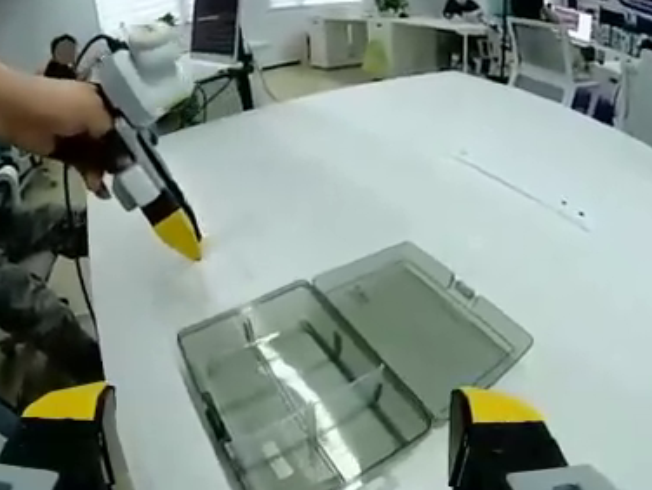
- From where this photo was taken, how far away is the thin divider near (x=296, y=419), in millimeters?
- 216 mm
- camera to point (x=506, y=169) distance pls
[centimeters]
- 55.1 cm
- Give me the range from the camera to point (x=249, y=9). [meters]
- 3.825 m
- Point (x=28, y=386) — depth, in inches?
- 36.1 in
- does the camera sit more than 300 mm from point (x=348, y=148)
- Yes
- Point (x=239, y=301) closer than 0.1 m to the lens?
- No
